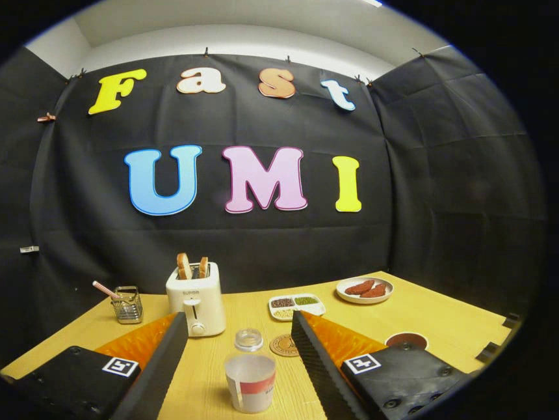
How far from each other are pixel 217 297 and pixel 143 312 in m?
0.319

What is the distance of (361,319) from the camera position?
0.488 m

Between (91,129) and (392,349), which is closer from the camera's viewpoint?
(392,349)

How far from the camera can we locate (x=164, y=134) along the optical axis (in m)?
0.721

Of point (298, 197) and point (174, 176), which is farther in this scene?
point (298, 197)

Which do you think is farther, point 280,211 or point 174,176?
point 280,211

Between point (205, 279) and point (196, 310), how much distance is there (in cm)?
8.4

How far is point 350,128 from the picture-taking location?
3.543 feet

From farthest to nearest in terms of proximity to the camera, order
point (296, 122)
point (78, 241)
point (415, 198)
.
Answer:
point (415, 198), point (296, 122), point (78, 241)

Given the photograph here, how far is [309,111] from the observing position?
0.987 meters

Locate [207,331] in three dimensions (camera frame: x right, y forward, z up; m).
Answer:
(-0.159, 0.399, -0.326)

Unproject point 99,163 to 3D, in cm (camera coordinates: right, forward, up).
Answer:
(-69.8, 60.9, 23.7)

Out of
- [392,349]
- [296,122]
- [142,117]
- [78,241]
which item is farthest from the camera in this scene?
[296,122]

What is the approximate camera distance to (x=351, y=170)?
1.044 meters

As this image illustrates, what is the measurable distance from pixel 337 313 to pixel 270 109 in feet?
3.209

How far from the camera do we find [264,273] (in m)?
0.830

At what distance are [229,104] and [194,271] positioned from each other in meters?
0.803

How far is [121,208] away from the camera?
0.638 m

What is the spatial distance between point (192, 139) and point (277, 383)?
36.03 inches

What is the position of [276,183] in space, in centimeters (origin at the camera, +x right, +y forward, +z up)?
(-1.0, 87.7, 12.7)

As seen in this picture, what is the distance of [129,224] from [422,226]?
4.617 ft

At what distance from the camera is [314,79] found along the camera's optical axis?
3.414 feet

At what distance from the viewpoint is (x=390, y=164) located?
3.885 feet
